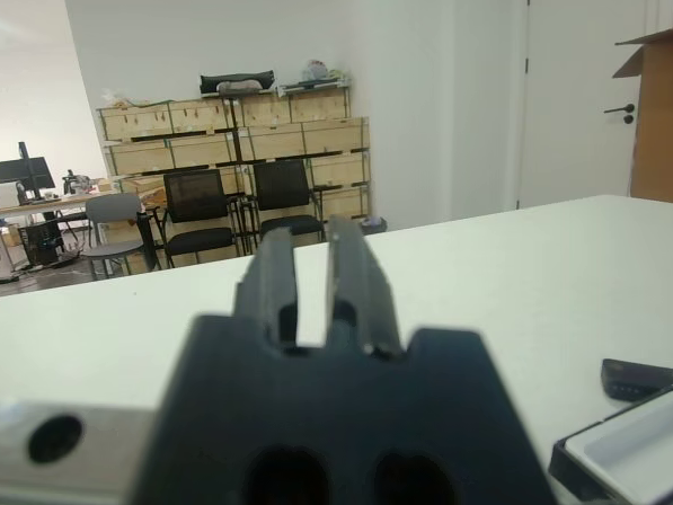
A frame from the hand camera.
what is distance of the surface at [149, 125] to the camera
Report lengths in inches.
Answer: 108.9 in
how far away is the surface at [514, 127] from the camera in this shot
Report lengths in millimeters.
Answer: 2743 mm
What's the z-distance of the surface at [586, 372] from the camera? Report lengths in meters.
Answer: 0.267 m
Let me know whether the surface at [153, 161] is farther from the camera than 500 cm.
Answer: No
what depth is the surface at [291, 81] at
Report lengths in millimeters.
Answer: 2960 mm
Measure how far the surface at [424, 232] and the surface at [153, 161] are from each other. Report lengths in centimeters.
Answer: 288.0 cm
